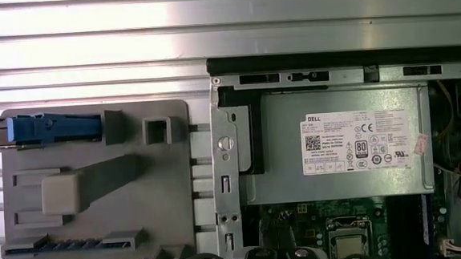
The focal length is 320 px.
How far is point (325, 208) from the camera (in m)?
0.360
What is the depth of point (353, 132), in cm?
22.3
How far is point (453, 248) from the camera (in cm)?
33.5
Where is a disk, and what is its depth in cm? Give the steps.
Pixel: (48, 129)
Endpoints: (53, 114), (55, 142)
Apparent span = √((55 - 53)² + (142 - 114)²) = 28 px
Real span ≈ 2.3 cm
Depth = focal length · real span / apparent span = 320 · 2.3 / 28 = 26.3 cm
